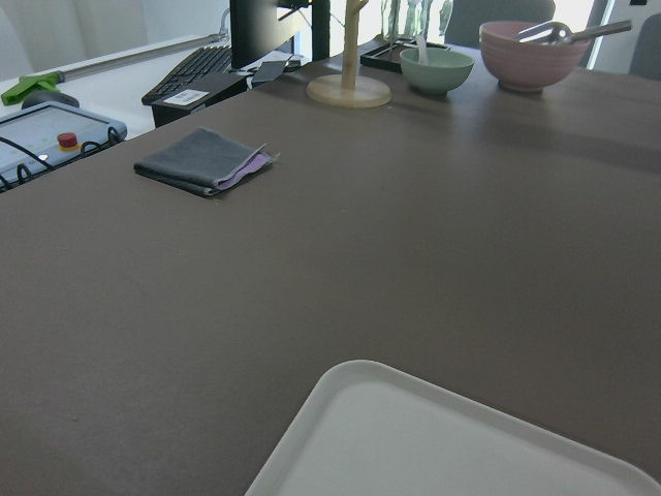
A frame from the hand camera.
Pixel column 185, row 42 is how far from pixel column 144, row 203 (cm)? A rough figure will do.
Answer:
111 cm.
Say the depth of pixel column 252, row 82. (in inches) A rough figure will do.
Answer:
39 in.
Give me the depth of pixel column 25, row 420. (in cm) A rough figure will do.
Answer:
30 cm.
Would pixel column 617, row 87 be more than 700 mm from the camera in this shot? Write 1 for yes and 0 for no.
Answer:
1
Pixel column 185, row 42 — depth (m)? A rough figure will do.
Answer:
1.44 m.
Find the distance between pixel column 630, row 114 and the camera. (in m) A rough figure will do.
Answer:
0.83 m.
